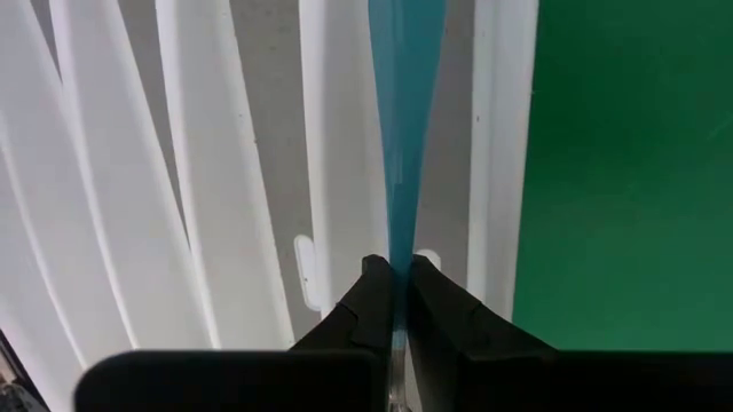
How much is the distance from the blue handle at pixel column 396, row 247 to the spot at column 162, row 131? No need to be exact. about 15 cm
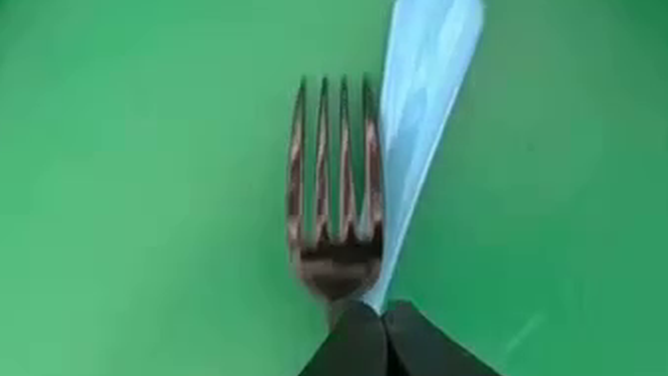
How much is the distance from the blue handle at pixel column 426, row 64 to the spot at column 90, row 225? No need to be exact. about 10 cm
